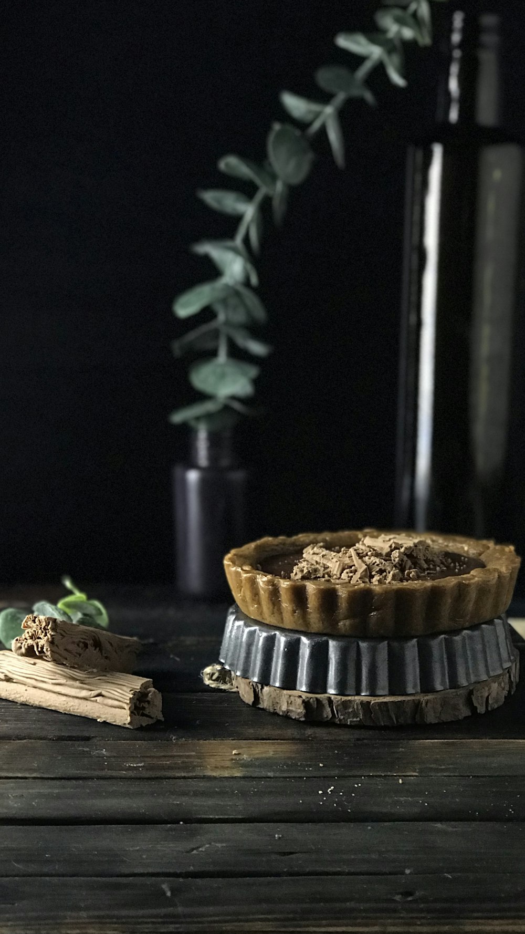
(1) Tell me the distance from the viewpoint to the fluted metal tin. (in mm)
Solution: 550 mm.
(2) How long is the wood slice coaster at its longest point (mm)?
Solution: 105 mm.
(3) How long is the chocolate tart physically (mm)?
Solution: 100 mm.
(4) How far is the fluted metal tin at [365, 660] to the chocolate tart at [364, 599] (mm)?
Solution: 22 mm.
